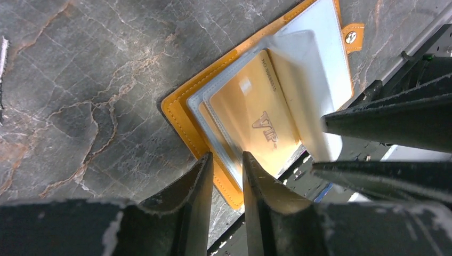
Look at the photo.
Input: Is the target, the gold card at pixel 248,105, left or right of where the fingers are?
Output: The answer is right.
Input: How far into the scene is the gold card at pixel 248,105, counting from the camera?
Output: Roughly 5.9 inches.
